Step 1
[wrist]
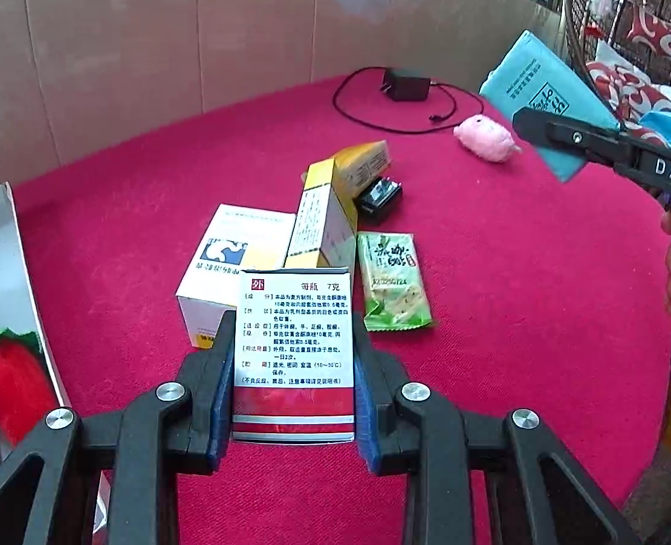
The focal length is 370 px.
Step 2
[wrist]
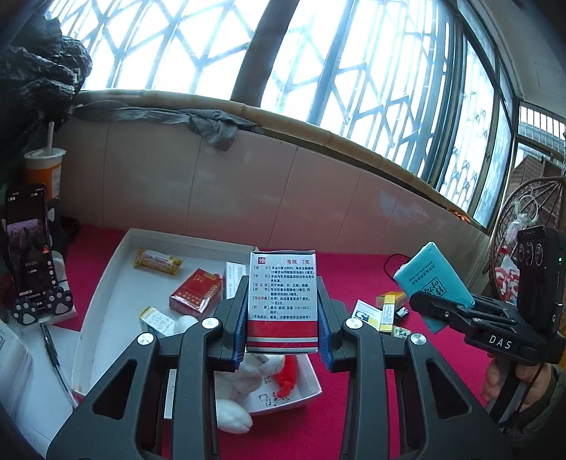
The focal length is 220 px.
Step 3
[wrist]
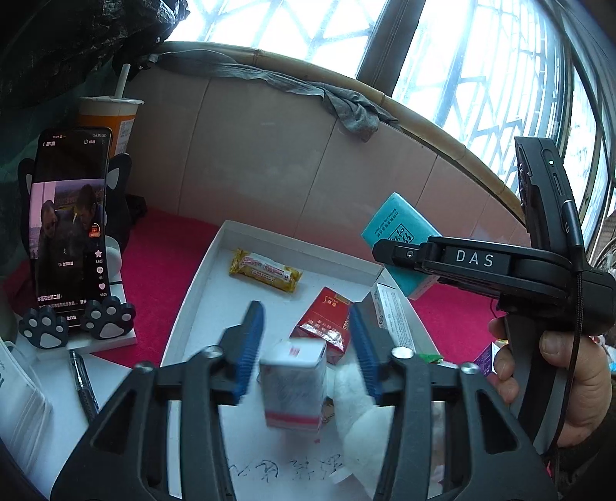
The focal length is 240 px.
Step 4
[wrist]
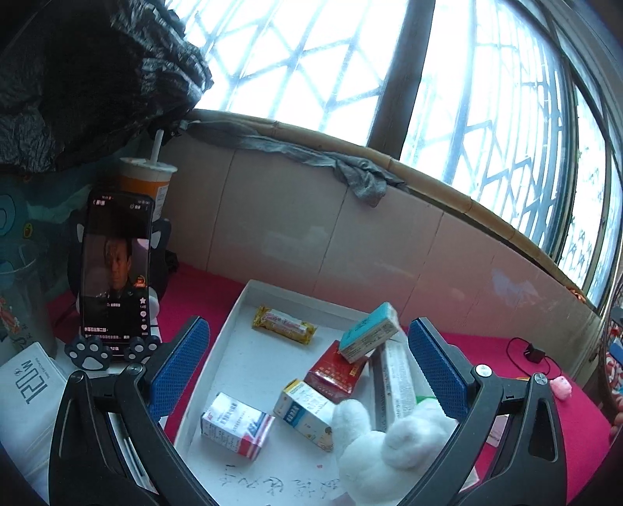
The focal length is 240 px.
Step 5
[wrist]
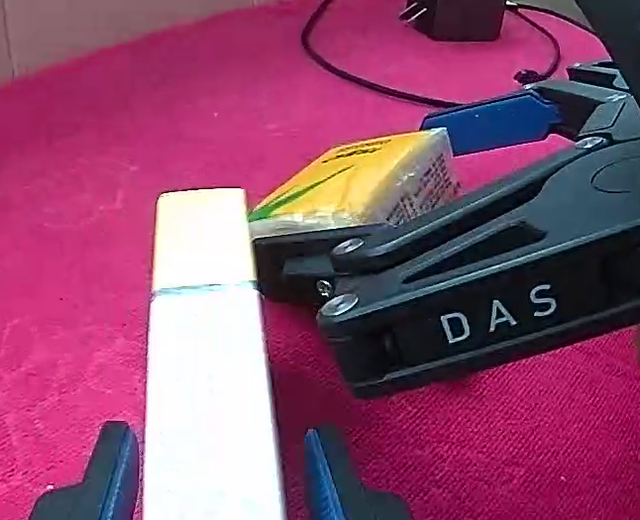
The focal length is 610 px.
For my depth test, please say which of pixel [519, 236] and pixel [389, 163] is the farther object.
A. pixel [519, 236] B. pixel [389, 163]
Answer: B. pixel [389, 163]
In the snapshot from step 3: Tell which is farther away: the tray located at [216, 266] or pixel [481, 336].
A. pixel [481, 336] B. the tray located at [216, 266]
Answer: A. pixel [481, 336]
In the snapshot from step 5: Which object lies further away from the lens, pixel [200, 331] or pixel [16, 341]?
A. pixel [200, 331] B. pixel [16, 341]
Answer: B. pixel [16, 341]
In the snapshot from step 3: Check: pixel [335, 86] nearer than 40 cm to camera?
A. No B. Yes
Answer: B. Yes
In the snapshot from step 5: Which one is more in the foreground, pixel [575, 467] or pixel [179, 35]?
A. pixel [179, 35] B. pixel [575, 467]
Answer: B. pixel [575, 467]
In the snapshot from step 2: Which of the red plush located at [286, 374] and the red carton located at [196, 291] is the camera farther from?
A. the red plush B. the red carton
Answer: B. the red carton
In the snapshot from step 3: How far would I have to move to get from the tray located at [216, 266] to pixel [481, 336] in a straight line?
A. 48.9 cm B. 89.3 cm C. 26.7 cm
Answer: A. 48.9 cm
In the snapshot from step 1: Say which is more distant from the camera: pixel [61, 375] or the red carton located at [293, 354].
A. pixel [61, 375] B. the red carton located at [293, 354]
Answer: A. pixel [61, 375]
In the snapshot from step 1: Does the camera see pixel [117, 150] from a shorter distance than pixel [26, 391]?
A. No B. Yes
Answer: A. No
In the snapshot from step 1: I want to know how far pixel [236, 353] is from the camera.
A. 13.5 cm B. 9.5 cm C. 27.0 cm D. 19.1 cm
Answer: B. 9.5 cm
